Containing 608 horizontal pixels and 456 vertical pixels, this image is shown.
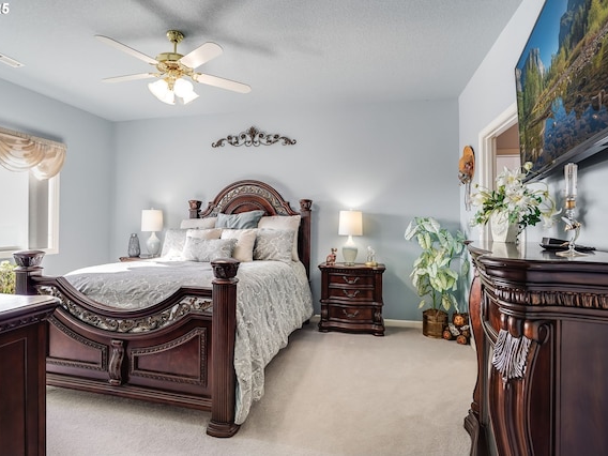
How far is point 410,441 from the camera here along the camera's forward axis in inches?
75.6

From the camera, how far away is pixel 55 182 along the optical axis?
418 centimetres

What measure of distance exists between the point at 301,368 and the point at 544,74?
2532 millimetres

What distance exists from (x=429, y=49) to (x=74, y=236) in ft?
15.1

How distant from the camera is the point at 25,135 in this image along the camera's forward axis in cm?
367

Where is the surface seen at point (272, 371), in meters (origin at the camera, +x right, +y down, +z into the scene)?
(-0.26, 1.17, 2.79)

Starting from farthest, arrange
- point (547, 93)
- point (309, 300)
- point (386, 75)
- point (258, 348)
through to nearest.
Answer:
point (309, 300), point (386, 75), point (258, 348), point (547, 93)

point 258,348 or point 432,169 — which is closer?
point 258,348

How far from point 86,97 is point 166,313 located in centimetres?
329

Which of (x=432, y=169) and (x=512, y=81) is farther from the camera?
(x=432, y=169)

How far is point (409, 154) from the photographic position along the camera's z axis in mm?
4141

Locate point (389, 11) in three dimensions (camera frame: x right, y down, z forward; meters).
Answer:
(0.58, -1.48, 2.36)

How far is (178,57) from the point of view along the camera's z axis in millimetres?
2472

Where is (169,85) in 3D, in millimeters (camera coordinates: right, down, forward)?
(-1042, -1108, 2667)

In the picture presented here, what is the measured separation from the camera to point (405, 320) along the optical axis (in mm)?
4136

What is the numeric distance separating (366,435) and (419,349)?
61.5 inches

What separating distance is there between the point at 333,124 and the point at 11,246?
3938 millimetres

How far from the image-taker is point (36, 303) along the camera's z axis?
1.09 m

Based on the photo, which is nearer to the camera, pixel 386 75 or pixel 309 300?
pixel 386 75

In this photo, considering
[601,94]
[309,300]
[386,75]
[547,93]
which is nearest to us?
[601,94]

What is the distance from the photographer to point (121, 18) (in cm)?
245

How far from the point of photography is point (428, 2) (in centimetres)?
227

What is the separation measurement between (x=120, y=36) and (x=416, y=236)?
343 centimetres
